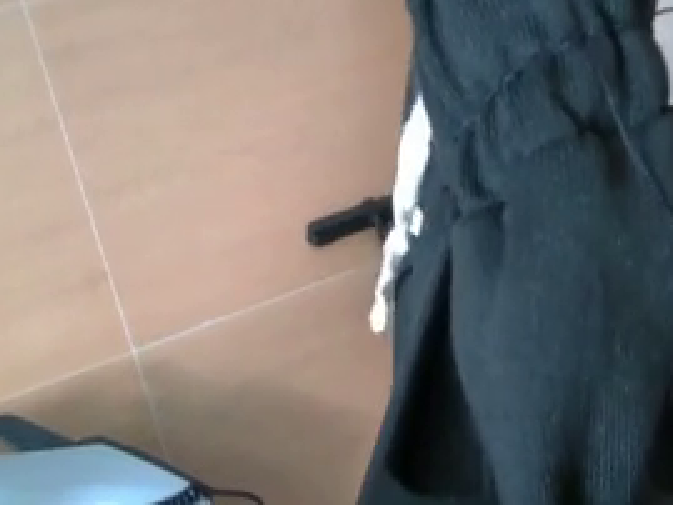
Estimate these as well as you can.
<question>What's the distance from my viewpoint to the spot at pixel (6,93)? Give it in metres. Answer in JSON.</question>
<answer>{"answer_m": 1.61}</answer>
<question>Estimate depth: the spot at pixel (13,353). Give it in metres. Answer in JSON.</question>
<answer>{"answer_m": 1.35}</answer>
<question>Say whether the spot at pixel (276,256) is located less than 4 meters from the camera that shot this. Answer in JSON.</question>
<answer>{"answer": true}</answer>
<question>Judging from the image, how far is the spot at pixel (98,181) from the spot at pixel (336,168)? Give it in metres. Answer in JSON.</question>
<answer>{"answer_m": 0.42}</answer>
